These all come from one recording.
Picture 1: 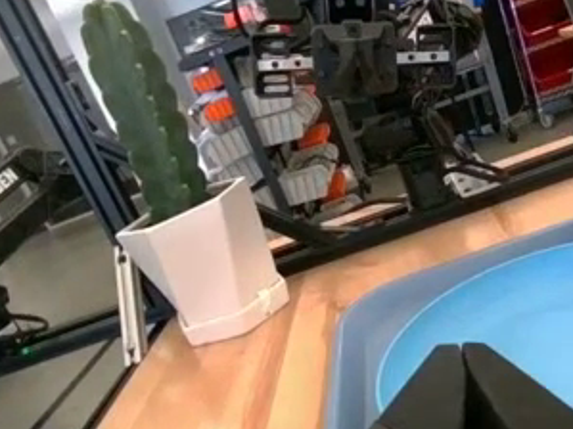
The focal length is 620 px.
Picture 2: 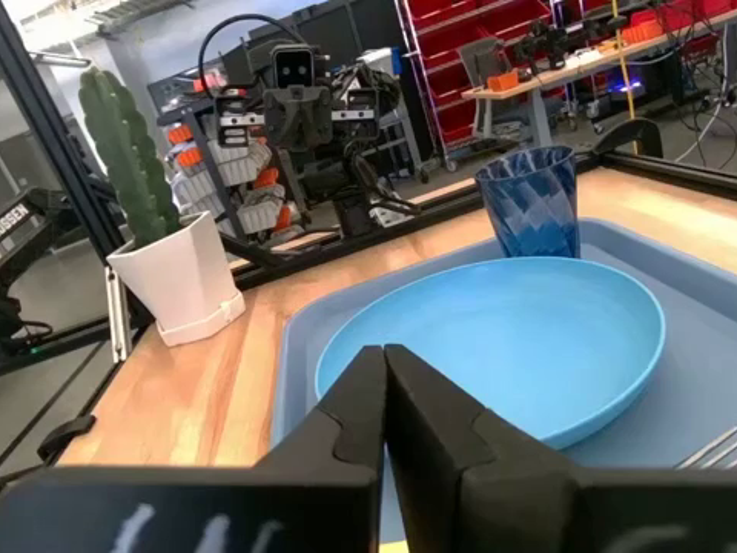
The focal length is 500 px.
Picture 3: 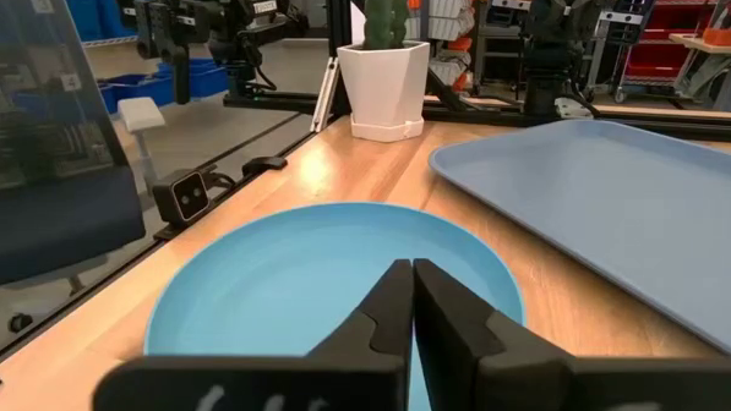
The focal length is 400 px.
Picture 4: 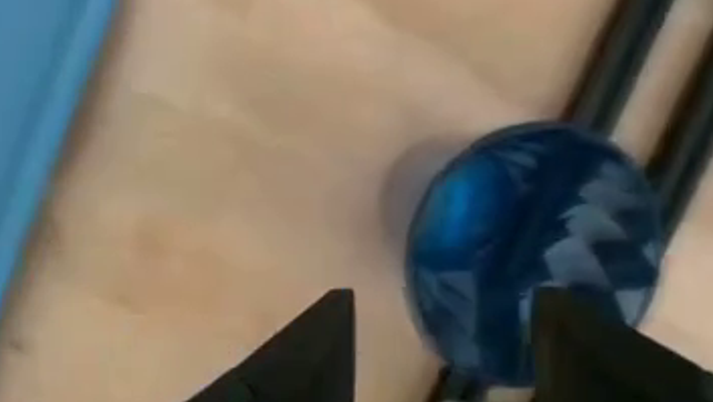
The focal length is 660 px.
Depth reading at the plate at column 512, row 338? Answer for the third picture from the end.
about 15.9 inches
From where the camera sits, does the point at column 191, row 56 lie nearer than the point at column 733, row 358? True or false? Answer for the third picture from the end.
false
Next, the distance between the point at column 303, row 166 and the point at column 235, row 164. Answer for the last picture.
about 1.2 inches
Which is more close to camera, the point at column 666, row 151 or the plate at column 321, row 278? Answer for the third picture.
the plate at column 321, row 278
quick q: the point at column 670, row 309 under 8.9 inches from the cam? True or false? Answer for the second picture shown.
false
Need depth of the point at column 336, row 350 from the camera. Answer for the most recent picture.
about 3.2 inches
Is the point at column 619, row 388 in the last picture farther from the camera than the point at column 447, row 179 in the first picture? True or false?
false
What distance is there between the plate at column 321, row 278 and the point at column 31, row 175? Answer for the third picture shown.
about 50.4 inches
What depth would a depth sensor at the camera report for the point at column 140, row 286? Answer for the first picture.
about 30.7 inches
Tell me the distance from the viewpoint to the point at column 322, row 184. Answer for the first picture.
about 115.4 inches
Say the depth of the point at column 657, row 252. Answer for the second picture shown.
about 16.9 inches
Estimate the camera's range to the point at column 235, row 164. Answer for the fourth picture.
about 11.8 inches
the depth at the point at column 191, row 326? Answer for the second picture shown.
about 24.4 inches
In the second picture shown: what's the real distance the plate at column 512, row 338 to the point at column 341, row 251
about 15.1 inches
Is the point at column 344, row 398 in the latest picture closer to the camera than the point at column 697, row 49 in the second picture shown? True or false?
true
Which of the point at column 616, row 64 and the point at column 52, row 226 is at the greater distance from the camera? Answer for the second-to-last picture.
the point at column 616, row 64
